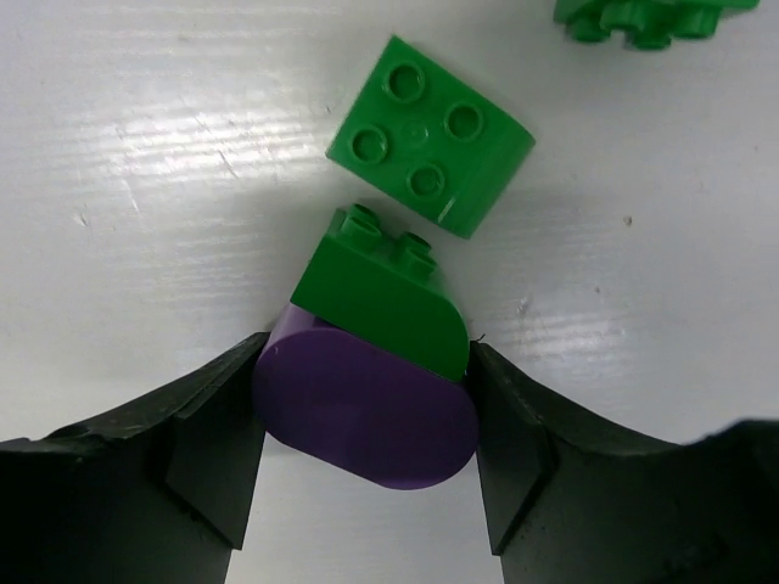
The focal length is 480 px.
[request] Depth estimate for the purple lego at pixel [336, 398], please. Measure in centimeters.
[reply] Somewhere near 12.0 cm.
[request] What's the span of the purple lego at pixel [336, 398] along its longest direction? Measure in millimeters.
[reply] Roughly 61 mm at its longest.
